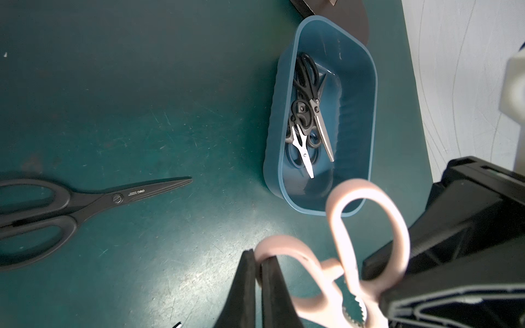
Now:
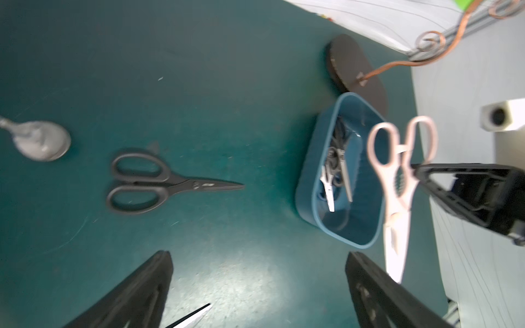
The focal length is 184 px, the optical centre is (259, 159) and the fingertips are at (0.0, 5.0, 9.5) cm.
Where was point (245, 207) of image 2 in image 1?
[200, 203]
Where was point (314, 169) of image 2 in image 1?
[278, 135]
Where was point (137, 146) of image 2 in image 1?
[6, 170]
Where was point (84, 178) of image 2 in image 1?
out of view
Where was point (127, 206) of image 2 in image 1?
[20, 253]
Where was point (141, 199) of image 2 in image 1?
[38, 239]
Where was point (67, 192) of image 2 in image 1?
out of view
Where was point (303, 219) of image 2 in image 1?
[278, 197]
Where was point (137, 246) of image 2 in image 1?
[56, 296]
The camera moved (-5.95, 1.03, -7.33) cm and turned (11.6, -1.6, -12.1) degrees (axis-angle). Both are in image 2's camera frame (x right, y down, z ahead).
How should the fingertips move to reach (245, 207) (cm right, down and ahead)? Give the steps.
Match in image 1: (200, 203)
Lens distortion: small
With the camera's turn undone = (200, 203) rotated by (-11.6, 1.6, 12.1) degrees = (190, 230)
Parallax in x = 190 − 245 = -55 px
Pixels from centre = 190 − 259 = -69 px
Depth = (focal length × move right − pixels from centre × move ahead) / parallax = (184 × (-5.95) − (-69) × (-7.33)) / (-55) = (-1094.8 − 505.77) / (-55) = -1600.57 / (-55) = 29.1 cm
Right of the camera ≈ -2.3 cm
Down from the camera ≈ 7.1 cm
Offset = (right, down, depth) − fingertips = (-2.3, 7.1, 29.1) − (0.0, 5.0, 9.5) = (-2.3, 2.1, 19.6) cm
If I closed now, would that point be between the fingertips? no
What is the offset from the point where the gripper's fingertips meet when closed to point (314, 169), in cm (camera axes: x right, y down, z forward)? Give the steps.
Match in image 1: (278, 135)
Lens distortion: small
With the camera's turn undone = (278, 135) rotated by (-11.6, 1.6, 12.1) degrees = (284, 177)
Parallax in x = 284 − 314 = -30 px
Pixels from centre = 284 − 259 = 25 px
Depth = (focal length × move right − pixels from centre × move ahead) / parallax = (184 × (-5.95) − 25 × (-7.33)) / (-30) = (-1094.8 − (-183.25)) / (-30) = -911.55 / (-30) = 30.4 cm
Right of the camera = (x − centre x) × depth / focal length = (314 − 259) × 30.4 / 184 = 9.1 cm
Down from the camera = (y − centre y) × depth / focal length = (169 − 159) × 30.4 / 184 = 1.7 cm
Offset = (right, down, depth) − fingertips = (9.1, 1.7, 30.4) − (0.0, 5.0, 9.5) = (9.1, -3.3, 20.9) cm
If I closed now, would that point be between the fingertips? no
